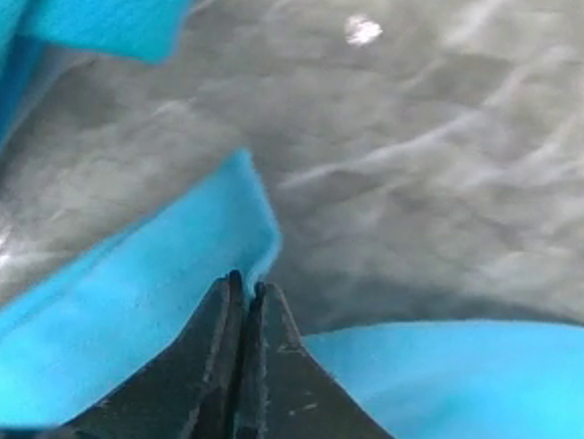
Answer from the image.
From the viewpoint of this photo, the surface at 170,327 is 19.9 cm away.
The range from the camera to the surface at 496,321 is 21.6 cm.
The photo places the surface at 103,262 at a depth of 19.1 cm.
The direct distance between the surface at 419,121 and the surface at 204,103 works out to 5.4 cm.
